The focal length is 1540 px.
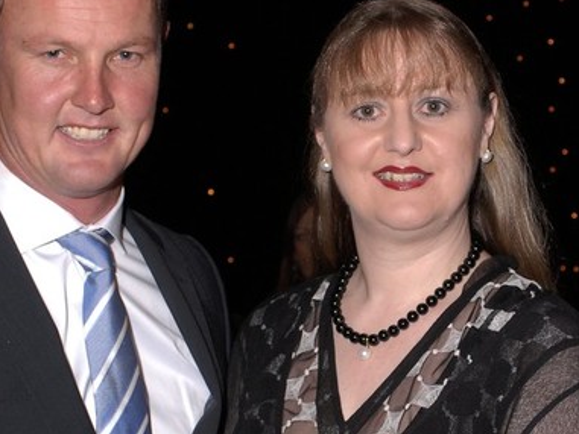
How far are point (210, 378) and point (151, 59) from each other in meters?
0.48

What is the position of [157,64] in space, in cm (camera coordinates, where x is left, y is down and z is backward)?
(19, -22, -233)

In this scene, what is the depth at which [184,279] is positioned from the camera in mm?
2475

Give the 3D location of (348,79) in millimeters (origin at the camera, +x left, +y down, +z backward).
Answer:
(-90, -207, -2353)

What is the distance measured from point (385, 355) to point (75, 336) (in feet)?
1.52

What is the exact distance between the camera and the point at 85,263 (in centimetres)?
222

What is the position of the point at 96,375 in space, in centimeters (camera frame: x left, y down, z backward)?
(27, 22, -215)

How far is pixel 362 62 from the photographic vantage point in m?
2.34

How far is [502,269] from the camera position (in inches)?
92.3

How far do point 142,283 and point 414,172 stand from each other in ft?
1.48

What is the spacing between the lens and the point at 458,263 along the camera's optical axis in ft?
7.80

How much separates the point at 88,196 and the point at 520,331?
65 cm

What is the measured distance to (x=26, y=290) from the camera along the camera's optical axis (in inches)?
82.7

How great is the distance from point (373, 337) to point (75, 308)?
1.48 feet

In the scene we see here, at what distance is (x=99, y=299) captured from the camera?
2213 mm

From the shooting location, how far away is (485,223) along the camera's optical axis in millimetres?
2494

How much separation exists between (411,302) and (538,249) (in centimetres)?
26

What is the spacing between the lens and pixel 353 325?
239 centimetres
